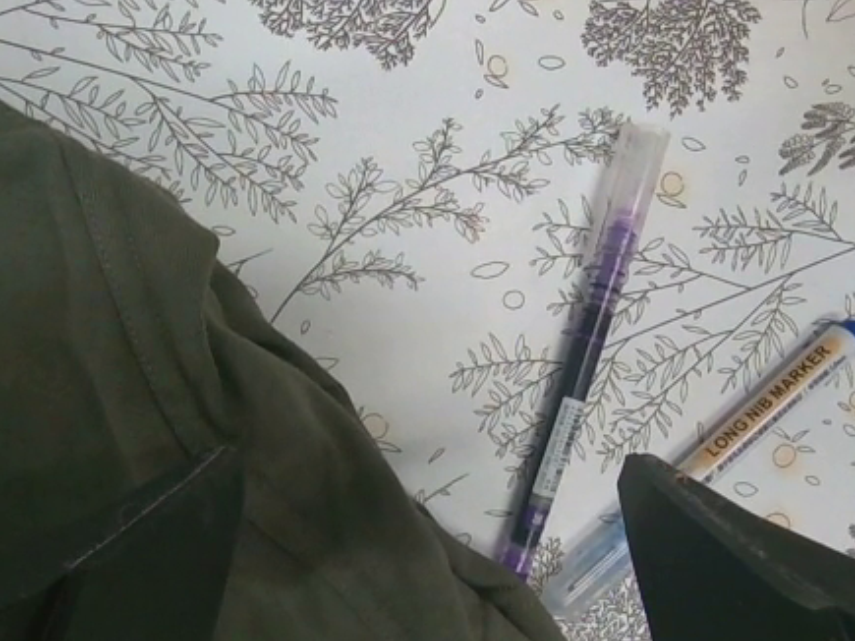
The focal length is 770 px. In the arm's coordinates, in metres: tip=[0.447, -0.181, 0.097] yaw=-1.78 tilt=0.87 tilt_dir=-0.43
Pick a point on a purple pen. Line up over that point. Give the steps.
Purple pen: pixel (580, 360)
Going straight down, the gripper lands at: (385, 442)
Gap right in the picture ≈ 0.061 m
Gap up in the picture ≈ 0.020 m
Picture right, in the arm's axes = (cos(yaw), sin(yaw)) = (cos(-1.78), sin(-1.78)) = (-0.208, -0.978)
Picture up, in the arm's axes = (-sin(yaw), cos(yaw)) = (0.978, -0.208)
Move = gap right × picture right + gap up × picture up = 0.061 × (-0.208, -0.978) + 0.020 × (0.978, -0.208) = (0.007, -0.064) m
New position = tip + move = (0.447, -0.181) + (0.007, -0.064) = (0.454, -0.245) m
Length of the move = √(0.007² + (-0.064)²) = 0.064 m
Already lined up (within 0.02 m)? 0.064 ≥ 0.02, so no
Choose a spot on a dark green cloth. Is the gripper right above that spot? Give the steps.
Dark green cloth: pixel (61, 490)
Going straight down, the gripper lands at: (385, 442)
Gap right in the picture ≈ -0.076 m
Gap up in the picture ≈ -0.010 m
Picture right, in the arm's axes = (cos(yaw), sin(yaw)) = (cos(-1.78), sin(-1.78)) = (-0.208, -0.978)
Picture up, in the arm's axes = (-sin(yaw), cos(yaw)) = (0.978, -0.208)
Move = gap right × picture right + gap up × picture up = -0.076 × (-0.208, -0.978) + (-0.010) × (0.978, -0.208) = (0.006, 0.076) m
New position = tip + move = (0.447, -0.181) + (0.006, 0.076) = (0.453, -0.105) m
Length of the move = √(0.006² + 0.076²) = 0.076 m
Lined up (within 0.02 m)? 0.076 ≥ 0.02, so no
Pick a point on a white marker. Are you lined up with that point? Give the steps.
White marker: pixel (777, 392)
Going straight down, the gripper lands at: (385, 442)
Gap right in the picture ≈ 0.128 m
Gap up in the picture ≈ 0.011 m
Picture right, in the arm's axes = (cos(yaw), sin(yaw)) = (cos(-1.78), sin(-1.78)) = (-0.208, -0.978)
Picture up, in the arm's axes = (-sin(yaw), cos(yaw)) = (0.978, -0.208)
Move = gap right × picture right + gap up × picture up = 0.128 × (-0.208, -0.978) + 0.011 × (0.978, -0.208) = (-0.016, -0.127) m
New position = tip + move = (0.447, -0.181) + (-0.016, -0.127) = (0.431, -0.308) m
Length of the move = √((-0.016)² + (-0.127)²) = 0.128 m
Lined up (within 0.02 m)? 0.128 ≥ 0.02, so no
